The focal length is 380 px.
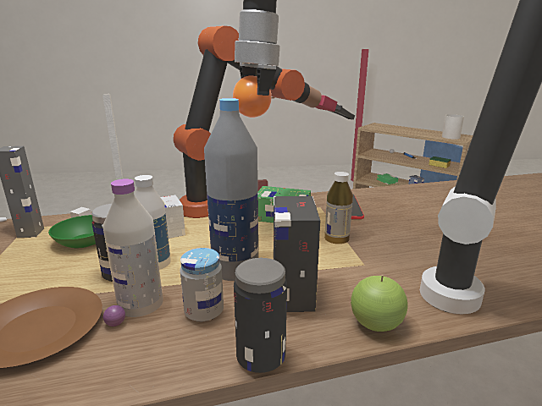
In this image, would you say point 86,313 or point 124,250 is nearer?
point 124,250

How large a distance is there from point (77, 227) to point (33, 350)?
1.220 feet

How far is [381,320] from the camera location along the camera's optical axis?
52.5cm

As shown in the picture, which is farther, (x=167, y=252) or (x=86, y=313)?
(x=167, y=252)

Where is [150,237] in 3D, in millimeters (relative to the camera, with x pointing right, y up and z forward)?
(-178, -51, 572)

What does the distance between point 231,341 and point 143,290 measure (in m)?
0.156

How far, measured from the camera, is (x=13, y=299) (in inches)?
24.27

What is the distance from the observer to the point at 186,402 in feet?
1.532

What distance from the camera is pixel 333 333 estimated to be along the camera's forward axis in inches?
21.95

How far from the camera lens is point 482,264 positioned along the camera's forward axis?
735 mm

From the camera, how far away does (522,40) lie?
453 mm

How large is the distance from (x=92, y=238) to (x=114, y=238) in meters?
0.269

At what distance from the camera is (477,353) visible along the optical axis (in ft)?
4.929

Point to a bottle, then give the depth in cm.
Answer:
(232, 189), 62.1 cm

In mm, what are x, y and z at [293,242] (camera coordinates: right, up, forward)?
(33, -58, 556)

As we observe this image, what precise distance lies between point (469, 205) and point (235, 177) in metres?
0.353

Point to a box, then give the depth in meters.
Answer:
[19,190], 0.805 meters

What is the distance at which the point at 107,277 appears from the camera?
679 mm
